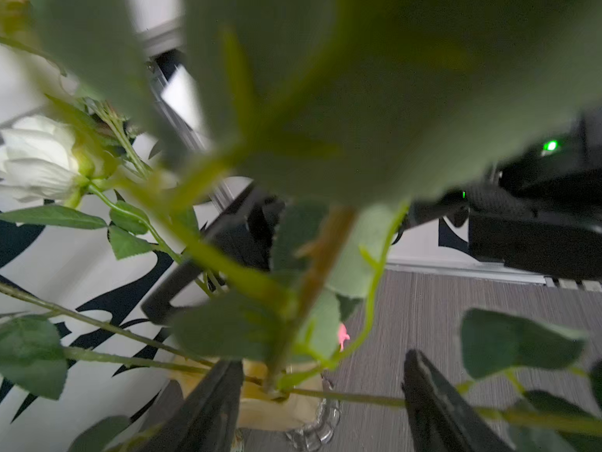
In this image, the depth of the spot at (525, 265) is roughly 11.8 cm.
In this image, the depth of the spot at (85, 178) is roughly 23.0 cm.
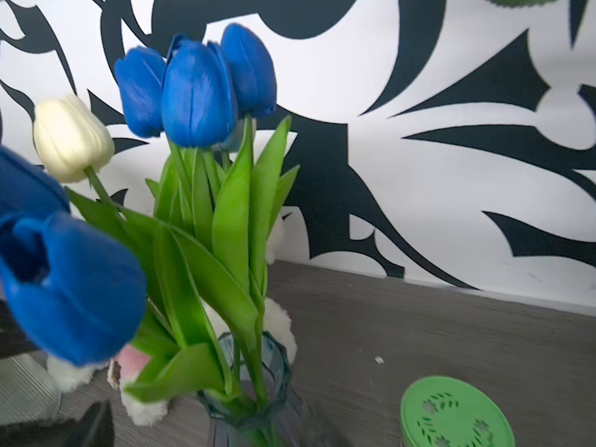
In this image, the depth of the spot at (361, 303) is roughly 43.3 cm.
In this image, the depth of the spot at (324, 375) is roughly 36.8 cm.
